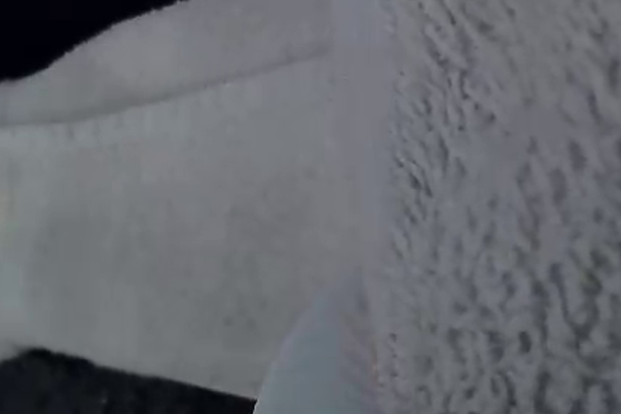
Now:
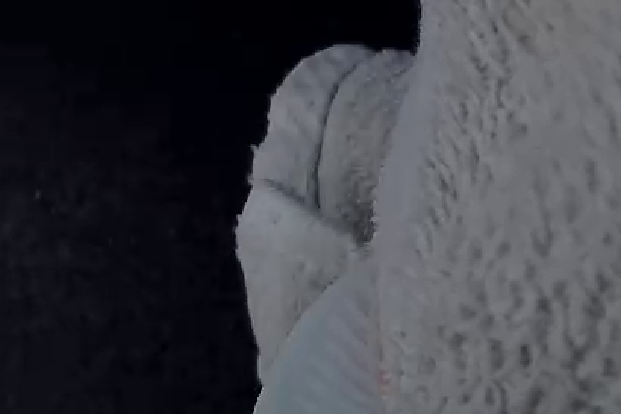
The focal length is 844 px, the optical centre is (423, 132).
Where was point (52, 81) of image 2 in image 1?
out of view
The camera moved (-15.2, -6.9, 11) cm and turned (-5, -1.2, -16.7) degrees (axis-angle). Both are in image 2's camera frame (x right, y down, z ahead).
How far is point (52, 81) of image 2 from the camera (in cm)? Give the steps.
Same point in image 1: out of view, so can't triangulate
Estimated depth: about 27.1 cm
